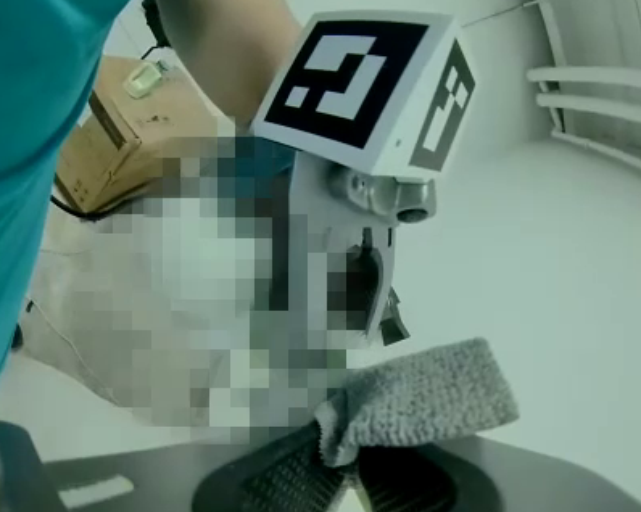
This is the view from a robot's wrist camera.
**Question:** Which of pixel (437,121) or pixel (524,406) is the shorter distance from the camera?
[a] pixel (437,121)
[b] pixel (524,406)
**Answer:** [a]

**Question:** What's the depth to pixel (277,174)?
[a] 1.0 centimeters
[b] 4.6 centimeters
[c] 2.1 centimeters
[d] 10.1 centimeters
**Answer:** [d]

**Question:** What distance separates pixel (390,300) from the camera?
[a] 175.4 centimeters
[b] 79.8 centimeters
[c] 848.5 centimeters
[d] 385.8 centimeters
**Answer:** [b]

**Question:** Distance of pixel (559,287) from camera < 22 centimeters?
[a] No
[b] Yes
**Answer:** [a]

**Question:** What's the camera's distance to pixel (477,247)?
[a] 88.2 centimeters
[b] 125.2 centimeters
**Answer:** [a]

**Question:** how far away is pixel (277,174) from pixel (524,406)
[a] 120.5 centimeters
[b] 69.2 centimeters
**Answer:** [b]

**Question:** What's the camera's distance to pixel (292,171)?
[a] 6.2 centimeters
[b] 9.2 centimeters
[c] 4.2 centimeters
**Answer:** [b]

